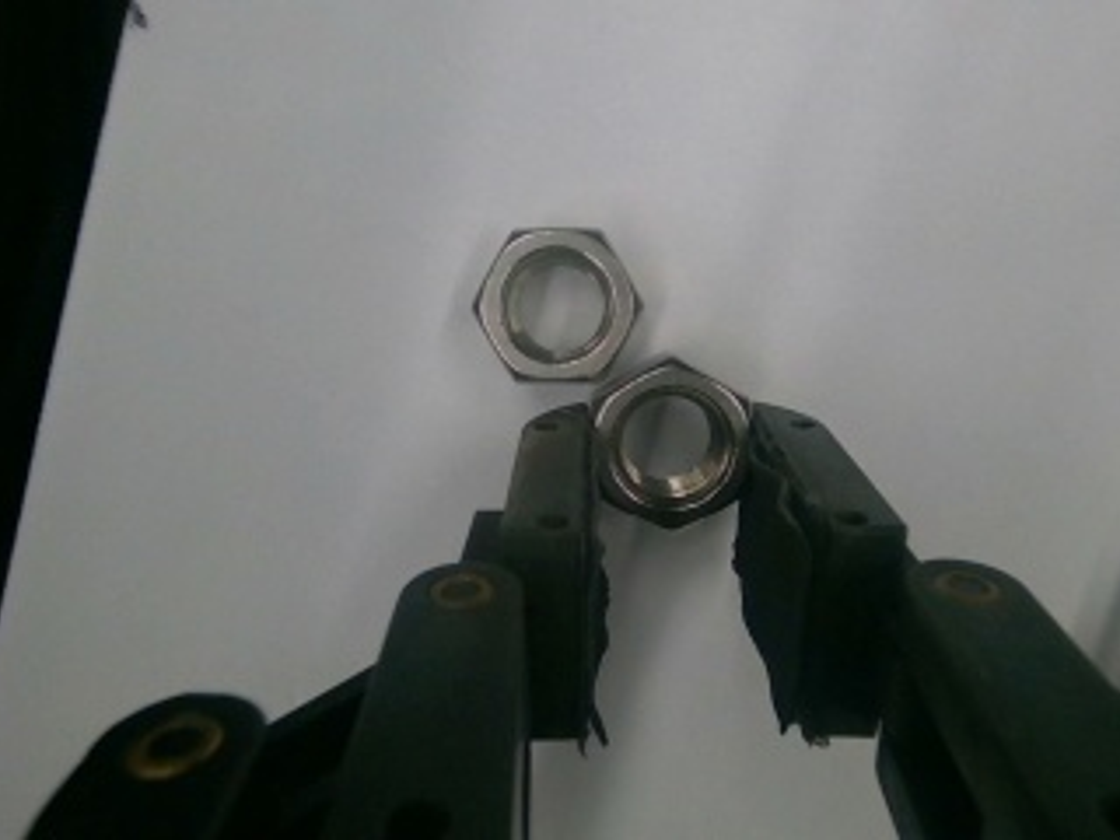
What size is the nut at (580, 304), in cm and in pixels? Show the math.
True size ≈ 2.2 cm
Edge pixels: (477, 304), (638, 304)
Size in pixels = 638 - 477 = 161 px
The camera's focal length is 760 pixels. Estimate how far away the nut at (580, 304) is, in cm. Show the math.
Distance = focal length × true size / size in pixels = 760 × 2.2 / 161 = 10.4 cm
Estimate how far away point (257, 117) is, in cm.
11.3
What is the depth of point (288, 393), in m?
0.117
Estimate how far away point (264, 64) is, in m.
0.112
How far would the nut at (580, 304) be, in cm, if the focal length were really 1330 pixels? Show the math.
Distance = focal length × true size / size in pixels = 1330 × 2.2 / 161 = 18.2 cm
